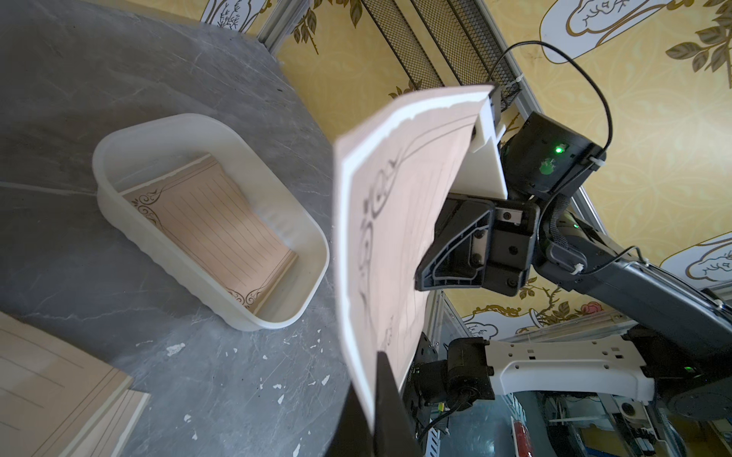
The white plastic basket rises 2.4in from the table.
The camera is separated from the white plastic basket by 10.1in.
